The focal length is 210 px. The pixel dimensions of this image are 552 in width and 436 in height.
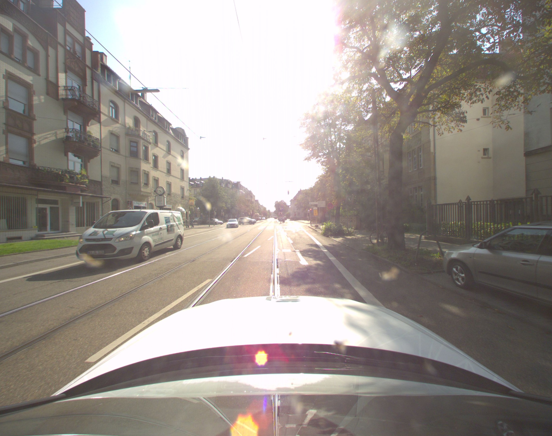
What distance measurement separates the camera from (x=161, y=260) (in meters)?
7.84

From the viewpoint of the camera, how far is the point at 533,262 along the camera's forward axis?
3.23m

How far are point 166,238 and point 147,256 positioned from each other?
1.41 metres

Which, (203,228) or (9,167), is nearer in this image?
(9,167)

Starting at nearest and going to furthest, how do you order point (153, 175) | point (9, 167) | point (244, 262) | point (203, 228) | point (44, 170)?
point (244, 262) < point (9, 167) < point (44, 170) < point (153, 175) < point (203, 228)

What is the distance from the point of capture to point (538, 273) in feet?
10.4

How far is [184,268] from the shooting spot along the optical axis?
21.0 feet

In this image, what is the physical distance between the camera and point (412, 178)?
22198mm

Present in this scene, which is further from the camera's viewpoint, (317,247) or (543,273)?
(317,247)

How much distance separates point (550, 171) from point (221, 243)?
60.9 ft

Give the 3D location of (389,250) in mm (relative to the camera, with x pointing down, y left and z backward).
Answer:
(1281, -4555, -8299)

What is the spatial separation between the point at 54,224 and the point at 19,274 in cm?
1527

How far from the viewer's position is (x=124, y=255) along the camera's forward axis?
737 centimetres

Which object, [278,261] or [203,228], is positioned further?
[203,228]

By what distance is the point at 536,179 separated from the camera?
11506 mm

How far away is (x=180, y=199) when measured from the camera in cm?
3841

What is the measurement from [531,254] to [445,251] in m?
1.82

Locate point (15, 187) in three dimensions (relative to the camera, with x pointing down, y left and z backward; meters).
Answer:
(-1.85, 16.29, -13.39)

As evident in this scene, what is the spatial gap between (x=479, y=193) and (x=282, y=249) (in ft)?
70.6

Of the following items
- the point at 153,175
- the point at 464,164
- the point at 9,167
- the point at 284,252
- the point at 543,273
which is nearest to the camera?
the point at 543,273

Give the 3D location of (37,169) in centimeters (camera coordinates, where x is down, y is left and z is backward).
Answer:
(-343, 1717, -1543)

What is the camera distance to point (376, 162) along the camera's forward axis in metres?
9.53

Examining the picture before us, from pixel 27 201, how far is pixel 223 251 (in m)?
16.1
